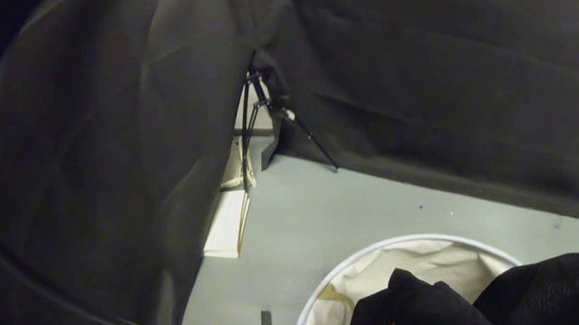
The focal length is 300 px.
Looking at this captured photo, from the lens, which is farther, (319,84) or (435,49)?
(319,84)

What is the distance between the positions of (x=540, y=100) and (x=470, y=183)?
457 mm

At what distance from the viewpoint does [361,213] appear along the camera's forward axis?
95.2 centimetres

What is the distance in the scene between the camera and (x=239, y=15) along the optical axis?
69.9 cm

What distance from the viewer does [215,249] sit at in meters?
0.93

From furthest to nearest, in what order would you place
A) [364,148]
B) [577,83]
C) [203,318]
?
[364,148]
[203,318]
[577,83]

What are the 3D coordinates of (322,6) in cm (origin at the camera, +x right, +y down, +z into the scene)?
(4.1, -47.5, 70.9)

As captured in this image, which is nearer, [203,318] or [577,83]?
[577,83]

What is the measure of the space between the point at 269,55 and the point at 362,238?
696 mm

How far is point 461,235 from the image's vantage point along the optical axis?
832mm

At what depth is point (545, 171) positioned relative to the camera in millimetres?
715

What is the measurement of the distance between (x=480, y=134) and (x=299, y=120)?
0.61 m

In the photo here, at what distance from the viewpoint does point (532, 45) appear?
0.51 meters

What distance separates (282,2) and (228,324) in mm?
1007

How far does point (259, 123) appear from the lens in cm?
109.0

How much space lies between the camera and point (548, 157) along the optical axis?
674 millimetres

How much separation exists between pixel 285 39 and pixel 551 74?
74.3 centimetres

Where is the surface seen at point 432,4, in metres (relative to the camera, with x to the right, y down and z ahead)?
(0.304, -0.473, 0.596)

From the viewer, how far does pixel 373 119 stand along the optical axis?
3.178 feet

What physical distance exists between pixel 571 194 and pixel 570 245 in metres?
0.24

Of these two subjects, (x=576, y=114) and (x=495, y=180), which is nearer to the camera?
(x=576, y=114)

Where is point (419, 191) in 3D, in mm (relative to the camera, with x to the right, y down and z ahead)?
(463, 117, 984)

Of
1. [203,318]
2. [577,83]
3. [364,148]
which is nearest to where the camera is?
[577,83]
